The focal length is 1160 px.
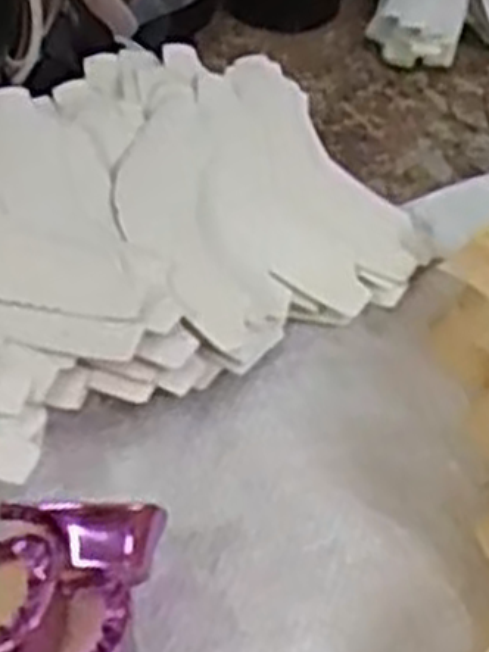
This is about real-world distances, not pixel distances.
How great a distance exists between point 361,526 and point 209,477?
0.052 meters

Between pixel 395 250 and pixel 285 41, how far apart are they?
0.189m

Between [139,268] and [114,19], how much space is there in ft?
0.623

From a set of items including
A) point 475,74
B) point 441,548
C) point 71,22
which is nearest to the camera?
point 441,548

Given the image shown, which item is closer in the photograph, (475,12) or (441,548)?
(441,548)

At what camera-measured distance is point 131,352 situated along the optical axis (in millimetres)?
381

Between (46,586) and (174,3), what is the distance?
33.4cm

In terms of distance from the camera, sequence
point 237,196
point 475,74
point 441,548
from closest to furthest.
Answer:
point 441,548, point 237,196, point 475,74

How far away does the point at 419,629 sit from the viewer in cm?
36.0

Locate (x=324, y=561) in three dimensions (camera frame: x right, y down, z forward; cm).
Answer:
(2.5, 7.3, 37.1)

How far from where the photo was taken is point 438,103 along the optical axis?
1.852ft

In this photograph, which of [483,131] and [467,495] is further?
[483,131]

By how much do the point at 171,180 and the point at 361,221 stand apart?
0.254 feet

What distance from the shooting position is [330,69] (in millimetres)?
578

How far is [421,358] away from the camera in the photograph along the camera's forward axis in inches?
17.46

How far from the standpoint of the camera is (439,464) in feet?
1.337

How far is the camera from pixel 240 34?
596 millimetres

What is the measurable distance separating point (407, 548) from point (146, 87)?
20.6cm

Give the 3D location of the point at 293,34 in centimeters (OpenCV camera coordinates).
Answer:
(2.6, -15.3, 59.9)

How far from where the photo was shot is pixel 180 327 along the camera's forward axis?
38.9cm

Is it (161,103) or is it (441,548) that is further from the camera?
(161,103)

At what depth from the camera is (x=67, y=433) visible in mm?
405

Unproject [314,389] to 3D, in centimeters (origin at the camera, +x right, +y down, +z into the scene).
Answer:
(2.5, 2.2, 42.0)
